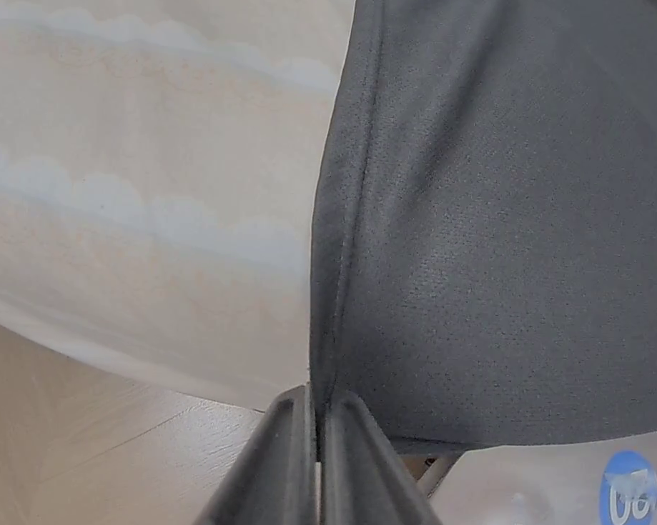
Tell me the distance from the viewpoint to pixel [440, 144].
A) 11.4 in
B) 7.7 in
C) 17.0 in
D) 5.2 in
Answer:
D)
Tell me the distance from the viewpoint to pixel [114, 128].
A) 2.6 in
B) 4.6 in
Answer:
B)
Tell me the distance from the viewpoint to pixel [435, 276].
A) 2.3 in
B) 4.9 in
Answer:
B)
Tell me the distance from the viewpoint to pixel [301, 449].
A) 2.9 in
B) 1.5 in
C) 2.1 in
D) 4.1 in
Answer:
A)
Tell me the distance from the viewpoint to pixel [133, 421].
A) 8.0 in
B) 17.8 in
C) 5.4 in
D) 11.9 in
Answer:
B)
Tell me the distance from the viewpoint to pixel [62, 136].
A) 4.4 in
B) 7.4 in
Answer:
A)
